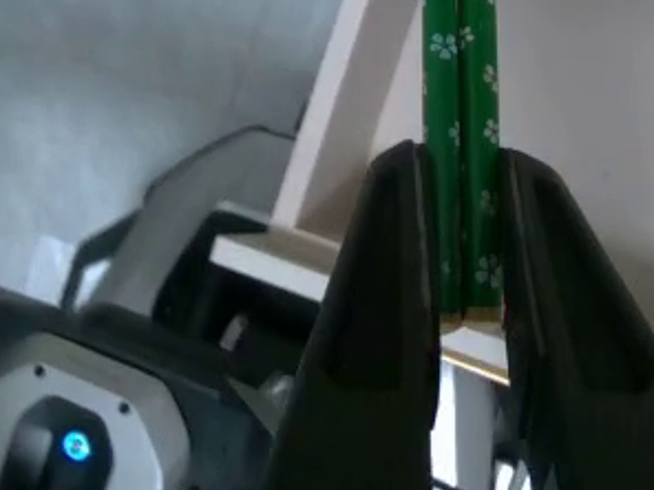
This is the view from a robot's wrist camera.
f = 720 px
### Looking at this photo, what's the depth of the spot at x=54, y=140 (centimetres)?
118.8 cm

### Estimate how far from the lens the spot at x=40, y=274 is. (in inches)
48.2 in

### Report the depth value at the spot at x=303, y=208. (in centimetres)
52.7 cm

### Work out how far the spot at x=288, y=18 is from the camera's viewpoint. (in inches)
41.1 in

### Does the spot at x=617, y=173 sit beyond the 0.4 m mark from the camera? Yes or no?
yes

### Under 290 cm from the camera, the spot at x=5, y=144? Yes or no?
yes

